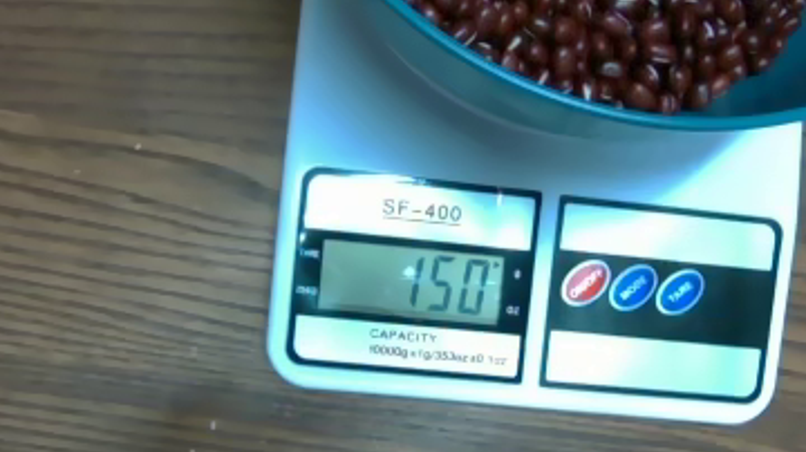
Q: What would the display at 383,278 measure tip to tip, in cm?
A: That's around 5.1 cm.
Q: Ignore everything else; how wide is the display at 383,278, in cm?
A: 2.0 cm wide.
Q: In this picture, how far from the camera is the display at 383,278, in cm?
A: About 20.8 cm.
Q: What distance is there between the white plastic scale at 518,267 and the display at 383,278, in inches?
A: I'd say 1.5 in.
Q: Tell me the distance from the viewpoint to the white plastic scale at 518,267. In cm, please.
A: Looks like 21.0 cm.
